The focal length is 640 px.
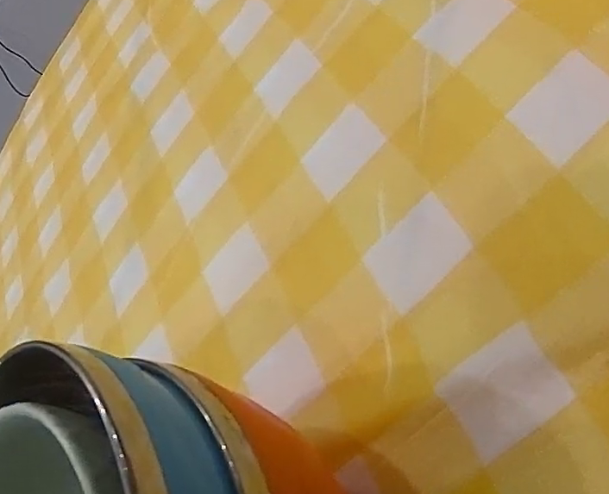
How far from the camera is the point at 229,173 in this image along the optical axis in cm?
26.6

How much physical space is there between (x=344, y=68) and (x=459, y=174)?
7.4 centimetres

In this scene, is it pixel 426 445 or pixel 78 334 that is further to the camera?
pixel 78 334

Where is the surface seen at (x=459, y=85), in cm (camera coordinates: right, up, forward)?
(4.8, 5.1, 19.5)

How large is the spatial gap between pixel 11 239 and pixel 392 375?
364 mm

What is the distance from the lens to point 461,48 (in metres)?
0.198

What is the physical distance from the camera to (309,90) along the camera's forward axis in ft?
0.808

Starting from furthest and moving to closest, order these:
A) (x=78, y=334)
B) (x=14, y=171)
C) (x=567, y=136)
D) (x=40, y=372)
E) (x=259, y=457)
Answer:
(x=14, y=171) > (x=78, y=334) > (x=567, y=136) > (x=40, y=372) > (x=259, y=457)

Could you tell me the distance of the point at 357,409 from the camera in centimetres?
18.4

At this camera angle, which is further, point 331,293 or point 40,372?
point 331,293

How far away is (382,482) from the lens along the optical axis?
0.169 m

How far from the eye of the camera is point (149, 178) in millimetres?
317

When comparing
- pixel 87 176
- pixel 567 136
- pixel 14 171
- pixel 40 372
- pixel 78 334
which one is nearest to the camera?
pixel 40 372

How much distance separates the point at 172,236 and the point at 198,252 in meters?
0.025

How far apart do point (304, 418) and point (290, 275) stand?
0.166 feet

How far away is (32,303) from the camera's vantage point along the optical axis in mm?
384

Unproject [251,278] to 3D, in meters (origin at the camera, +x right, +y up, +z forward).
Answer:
(-0.019, -0.012, 0.236)

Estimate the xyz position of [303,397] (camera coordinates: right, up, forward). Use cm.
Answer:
(0.0, -4.7, 20.0)

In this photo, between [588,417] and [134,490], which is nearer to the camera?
[134,490]

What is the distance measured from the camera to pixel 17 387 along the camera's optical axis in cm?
14.4

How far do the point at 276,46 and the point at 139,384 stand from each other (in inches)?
7.56

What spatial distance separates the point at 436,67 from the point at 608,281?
94 millimetres

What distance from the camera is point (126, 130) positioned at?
0.354 metres
